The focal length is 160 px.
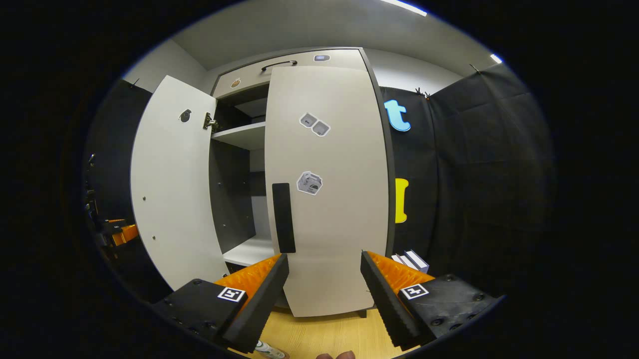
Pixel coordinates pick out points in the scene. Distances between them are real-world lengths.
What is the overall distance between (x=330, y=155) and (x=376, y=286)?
0.277 m

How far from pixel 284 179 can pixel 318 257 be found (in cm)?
21.2

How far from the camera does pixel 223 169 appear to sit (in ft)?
1.532

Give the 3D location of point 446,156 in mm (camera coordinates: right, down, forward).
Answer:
(807, -193, 777)

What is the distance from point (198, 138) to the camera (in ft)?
1.068

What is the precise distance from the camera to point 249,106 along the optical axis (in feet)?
1.633

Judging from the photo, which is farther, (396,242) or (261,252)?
(396,242)

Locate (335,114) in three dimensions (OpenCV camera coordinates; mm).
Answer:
(32, -169, 317)

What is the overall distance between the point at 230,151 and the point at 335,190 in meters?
0.424

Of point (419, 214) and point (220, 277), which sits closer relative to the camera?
point (220, 277)

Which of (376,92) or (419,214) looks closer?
(376,92)

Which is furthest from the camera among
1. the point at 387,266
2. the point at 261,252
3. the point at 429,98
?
the point at 429,98

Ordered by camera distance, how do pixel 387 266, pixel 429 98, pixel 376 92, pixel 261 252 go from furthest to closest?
pixel 429 98, pixel 261 252, pixel 376 92, pixel 387 266

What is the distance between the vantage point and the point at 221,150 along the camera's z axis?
1.474ft

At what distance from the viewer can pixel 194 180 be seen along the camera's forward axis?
0.322 meters

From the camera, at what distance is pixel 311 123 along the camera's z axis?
0.319 metres

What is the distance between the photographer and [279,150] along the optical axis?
1.056ft

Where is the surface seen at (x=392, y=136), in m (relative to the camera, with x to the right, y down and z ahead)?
(0.441, -0.322, 0.869)

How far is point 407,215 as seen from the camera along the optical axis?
88.5cm

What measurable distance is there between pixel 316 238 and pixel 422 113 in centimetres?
112.5

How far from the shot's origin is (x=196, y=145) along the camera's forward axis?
32.4cm

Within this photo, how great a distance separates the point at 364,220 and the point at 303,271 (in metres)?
0.205

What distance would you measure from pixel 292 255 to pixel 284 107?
0.383 metres
